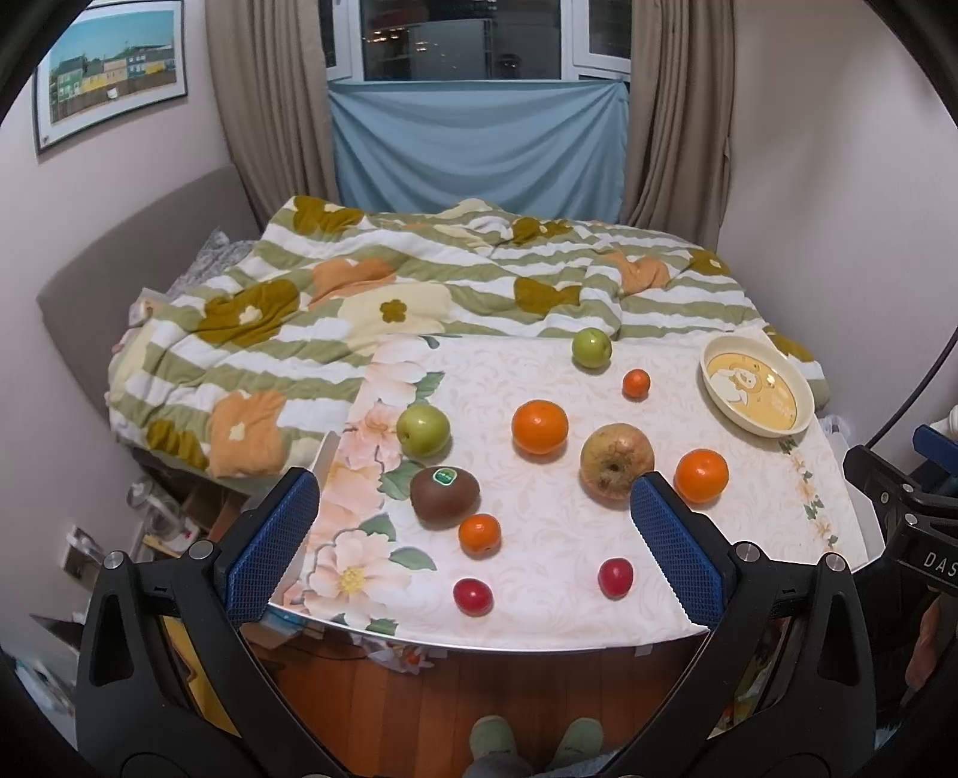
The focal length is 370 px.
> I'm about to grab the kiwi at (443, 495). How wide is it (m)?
My estimate is 0.062 meters.
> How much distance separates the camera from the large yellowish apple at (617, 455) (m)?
I'd estimate 0.303 meters.
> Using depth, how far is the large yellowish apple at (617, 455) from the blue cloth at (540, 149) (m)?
Roughly 1.505 meters.
